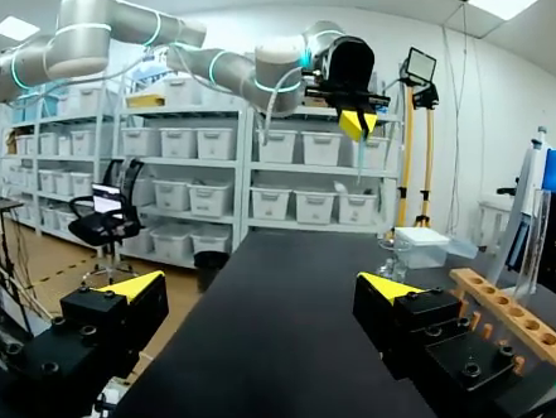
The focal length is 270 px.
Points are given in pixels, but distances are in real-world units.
- measured distance point [88, 216] to point [209, 378]: 6.2ft.
- front-most of point [416, 205], point [197, 104]: Point [197, 104].
- 3D distance between point [451, 123] and point [197, 104]: 8.0ft.
